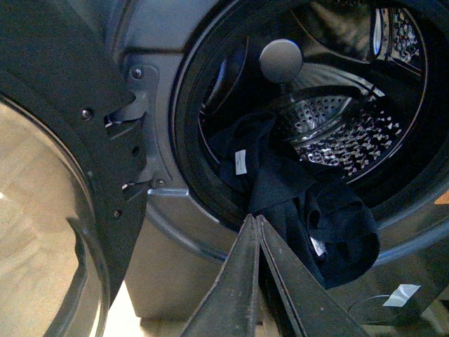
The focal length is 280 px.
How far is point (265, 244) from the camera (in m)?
0.08
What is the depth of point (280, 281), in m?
0.07
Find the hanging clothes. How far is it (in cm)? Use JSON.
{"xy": [330, 224], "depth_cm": 42.8}
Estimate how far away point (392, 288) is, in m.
0.52
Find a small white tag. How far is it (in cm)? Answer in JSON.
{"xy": [240, 162], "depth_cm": 47.0}
